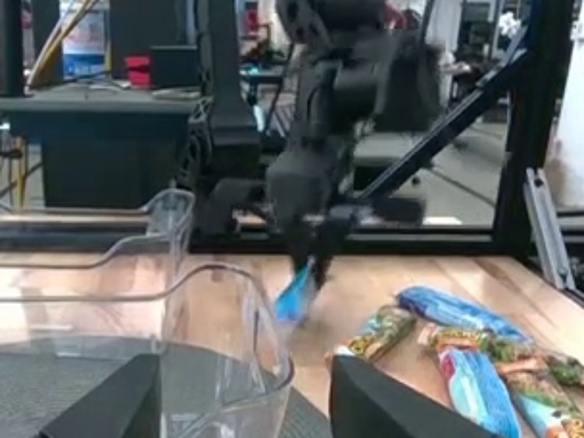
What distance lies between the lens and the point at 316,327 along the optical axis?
43.0 cm

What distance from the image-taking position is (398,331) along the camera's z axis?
0.43m

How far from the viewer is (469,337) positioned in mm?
432

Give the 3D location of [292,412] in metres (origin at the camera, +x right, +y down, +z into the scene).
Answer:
(0.000, 0.107, 0.340)

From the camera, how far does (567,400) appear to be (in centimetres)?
37.3

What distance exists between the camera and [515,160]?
72.0 cm

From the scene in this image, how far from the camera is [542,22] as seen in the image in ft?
2.27

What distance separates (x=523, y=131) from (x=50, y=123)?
58.0cm

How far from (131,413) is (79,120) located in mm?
805

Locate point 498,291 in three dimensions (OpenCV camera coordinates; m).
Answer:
(0.157, 0.057, 0.509)

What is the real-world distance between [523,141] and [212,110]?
35.1cm

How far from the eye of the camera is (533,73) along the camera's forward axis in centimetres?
70.4

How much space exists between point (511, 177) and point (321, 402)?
1.440 feet

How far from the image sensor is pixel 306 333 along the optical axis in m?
0.42

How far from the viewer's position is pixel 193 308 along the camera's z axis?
43.8 cm

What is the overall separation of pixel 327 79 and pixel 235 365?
224 millimetres

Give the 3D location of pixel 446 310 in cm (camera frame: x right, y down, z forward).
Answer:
(10.7, 6.6, 45.9)
